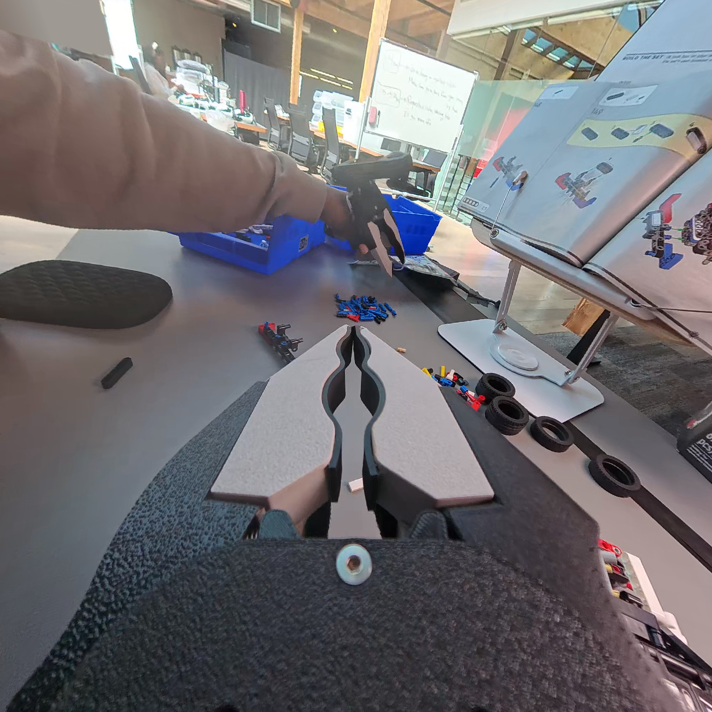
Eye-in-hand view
The white stand at pixel x=539, y=369 or the point at x=8, y=129: which one is farther away from the camera? The white stand at pixel x=539, y=369.
Could you check which is nearer to the camera, the point at x=61, y=597 or the black brick at pixel x=116, y=372? The point at x=61, y=597.
At what distance from the camera does the sticker sheet at pixel x=424, y=266 appear, in metres? 0.667 metres.
What distance is there between the grey table at pixel x=193, y=385 and the white stand at pixel x=539, y=369, in metres? 0.474 metres.
If you stretched a string from the sticker sheet at pixel x=424, y=266 straight to the open instruction booklet at pixel x=577, y=173, how long would it be, in metres? 0.332 metres.
how far away is the open instruction booklet at pixel x=577, y=173 from the camera in this shot
In metres, please. 0.355 metres.
